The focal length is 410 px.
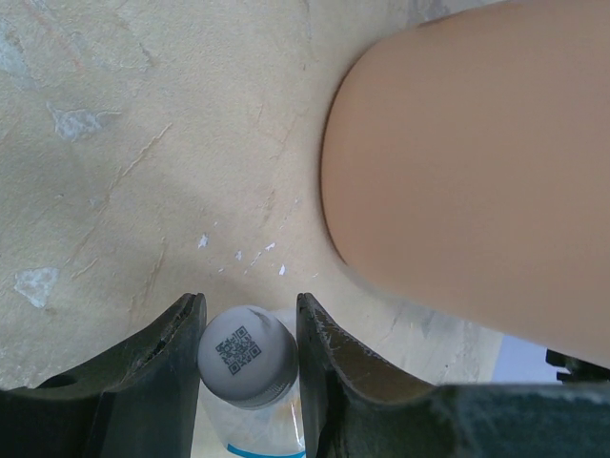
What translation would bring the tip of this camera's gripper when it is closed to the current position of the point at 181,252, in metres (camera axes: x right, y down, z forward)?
(-0.047, -0.013, 0.068)

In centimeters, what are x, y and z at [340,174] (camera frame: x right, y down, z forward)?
(2.3, -3.7, 27.8)

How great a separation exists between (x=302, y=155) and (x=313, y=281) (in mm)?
93

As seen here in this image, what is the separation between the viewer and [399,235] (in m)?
0.250

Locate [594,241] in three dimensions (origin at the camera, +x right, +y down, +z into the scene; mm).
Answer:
(116, 5, 173)

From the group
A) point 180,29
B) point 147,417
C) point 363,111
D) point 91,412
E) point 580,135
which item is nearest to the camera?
point 91,412

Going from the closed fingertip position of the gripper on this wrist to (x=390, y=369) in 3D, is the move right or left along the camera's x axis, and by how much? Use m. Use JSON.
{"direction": "right", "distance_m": 0.036}

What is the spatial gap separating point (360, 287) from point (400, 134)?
0.159 metres

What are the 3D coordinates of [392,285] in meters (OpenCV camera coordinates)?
(0.059, 0.039, 0.288)

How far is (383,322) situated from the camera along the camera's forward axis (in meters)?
0.402

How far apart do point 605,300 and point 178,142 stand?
20.4 cm

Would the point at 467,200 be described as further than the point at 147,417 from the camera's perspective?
Yes

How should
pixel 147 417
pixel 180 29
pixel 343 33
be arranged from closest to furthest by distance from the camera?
pixel 147 417 → pixel 180 29 → pixel 343 33

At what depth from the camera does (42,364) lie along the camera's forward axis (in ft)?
0.553

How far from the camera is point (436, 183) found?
0.733 feet

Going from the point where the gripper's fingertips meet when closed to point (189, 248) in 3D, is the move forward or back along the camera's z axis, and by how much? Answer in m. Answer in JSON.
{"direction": "forward", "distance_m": 0.072}

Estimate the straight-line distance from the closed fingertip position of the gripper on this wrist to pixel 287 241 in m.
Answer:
0.133

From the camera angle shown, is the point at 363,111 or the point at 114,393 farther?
the point at 363,111

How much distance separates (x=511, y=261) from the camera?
203mm

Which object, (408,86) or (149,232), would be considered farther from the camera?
(408,86)

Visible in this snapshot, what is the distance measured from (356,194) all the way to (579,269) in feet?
0.416

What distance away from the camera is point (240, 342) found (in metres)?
0.121

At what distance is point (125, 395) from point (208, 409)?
0.204 m

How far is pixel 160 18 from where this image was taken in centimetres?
18.8

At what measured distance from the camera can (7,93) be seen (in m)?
0.145

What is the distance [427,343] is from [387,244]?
0.916 feet

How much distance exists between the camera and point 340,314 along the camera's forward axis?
0.342 meters
